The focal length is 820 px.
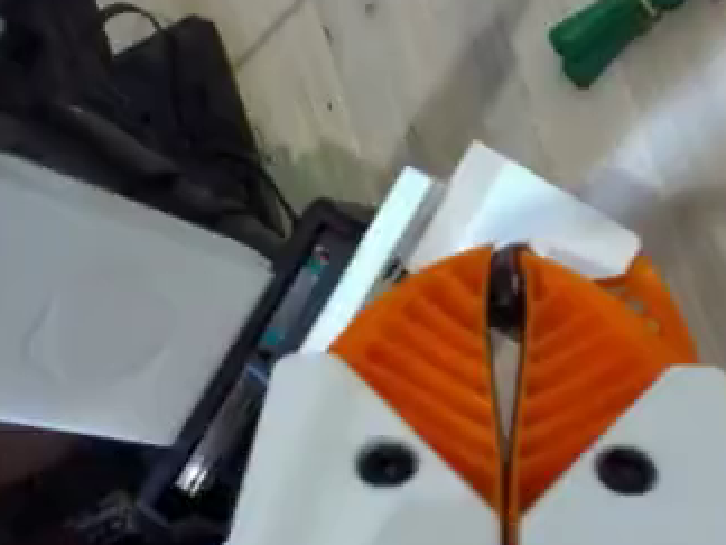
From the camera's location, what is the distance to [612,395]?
0.126m

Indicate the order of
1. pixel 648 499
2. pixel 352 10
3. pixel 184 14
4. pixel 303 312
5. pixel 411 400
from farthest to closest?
pixel 184 14
pixel 352 10
pixel 303 312
pixel 411 400
pixel 648 499

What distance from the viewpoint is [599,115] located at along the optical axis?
14.27 inches

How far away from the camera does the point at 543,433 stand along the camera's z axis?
0.121 meters

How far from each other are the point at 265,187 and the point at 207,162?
0.033 metres

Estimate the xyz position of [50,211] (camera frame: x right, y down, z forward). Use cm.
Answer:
(-6.6, -1.3, 18.7)

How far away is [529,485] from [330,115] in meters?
0.333

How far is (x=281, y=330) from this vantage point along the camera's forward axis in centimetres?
22.0

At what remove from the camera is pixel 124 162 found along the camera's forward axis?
25.8 cm

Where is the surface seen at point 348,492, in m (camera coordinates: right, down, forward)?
(-0.002, 0.029, 0.112)

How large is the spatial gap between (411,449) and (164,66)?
38.2 cm

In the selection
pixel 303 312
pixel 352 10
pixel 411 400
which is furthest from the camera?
pixel 352 10

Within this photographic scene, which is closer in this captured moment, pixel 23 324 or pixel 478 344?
pixel 478 344

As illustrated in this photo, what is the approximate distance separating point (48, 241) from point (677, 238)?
0.263 metres

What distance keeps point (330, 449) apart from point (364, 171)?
0.311m

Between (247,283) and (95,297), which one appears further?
(247,283)

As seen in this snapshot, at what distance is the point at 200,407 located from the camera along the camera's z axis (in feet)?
0.739

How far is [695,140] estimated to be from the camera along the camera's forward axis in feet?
1.126

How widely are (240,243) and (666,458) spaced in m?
0.142

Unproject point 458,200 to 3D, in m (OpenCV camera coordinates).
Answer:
(0.025, -0.019, 0.214)

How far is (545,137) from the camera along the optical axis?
1.230 ft

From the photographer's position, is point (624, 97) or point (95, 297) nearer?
point (95, 297)

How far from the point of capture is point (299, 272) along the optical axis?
0.719ft
